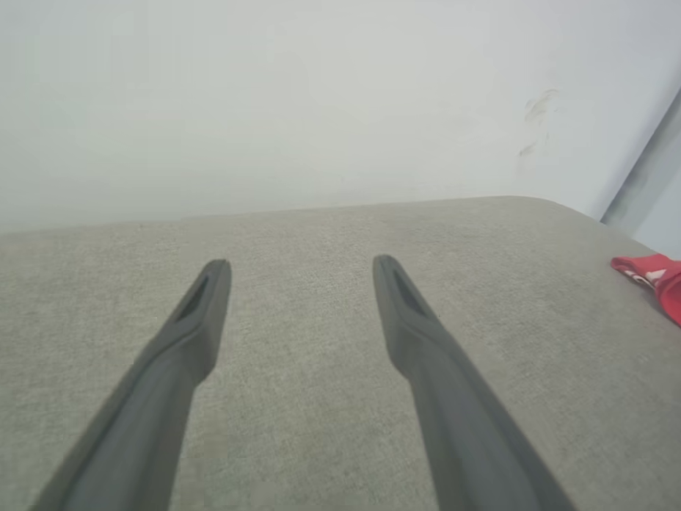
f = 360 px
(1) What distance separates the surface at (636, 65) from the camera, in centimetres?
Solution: 76.9
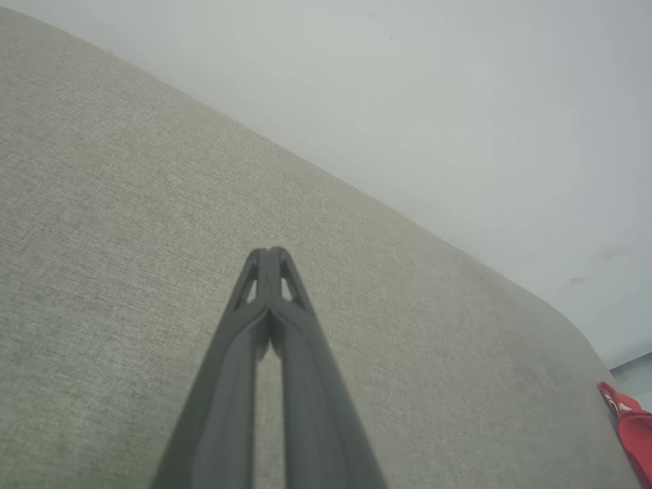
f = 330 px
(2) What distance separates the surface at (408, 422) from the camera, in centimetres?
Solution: 24.5
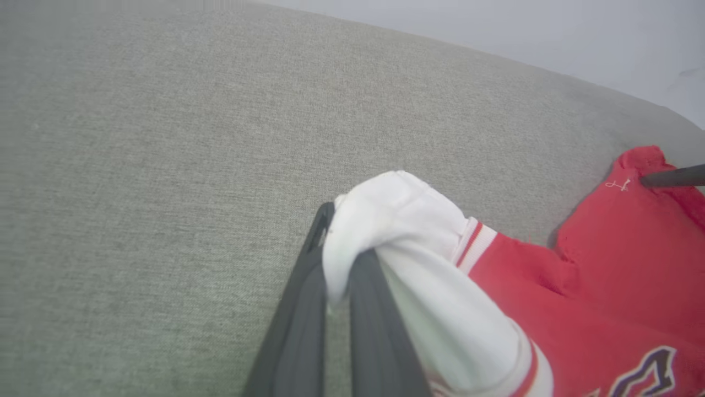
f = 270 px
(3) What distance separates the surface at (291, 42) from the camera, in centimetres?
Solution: 27.4
